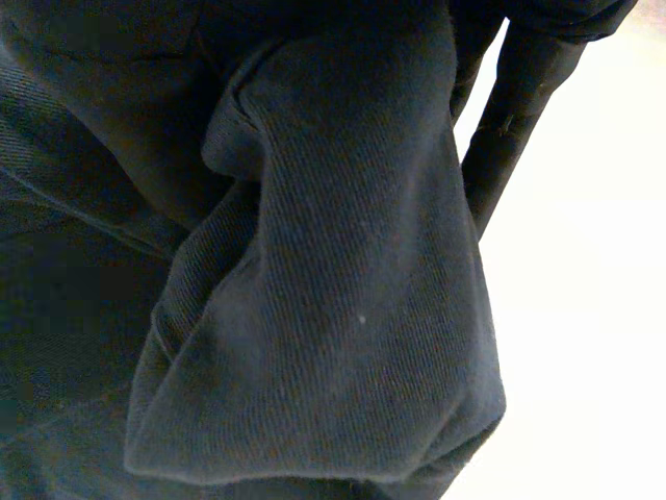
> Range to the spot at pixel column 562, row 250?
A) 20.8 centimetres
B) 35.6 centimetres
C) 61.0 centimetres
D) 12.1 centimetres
C)
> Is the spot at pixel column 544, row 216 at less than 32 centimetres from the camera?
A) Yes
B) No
B)
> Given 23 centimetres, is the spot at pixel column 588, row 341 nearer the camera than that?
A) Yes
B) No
B)
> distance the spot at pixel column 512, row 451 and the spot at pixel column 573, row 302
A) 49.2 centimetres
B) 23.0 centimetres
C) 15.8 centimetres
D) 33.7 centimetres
B)
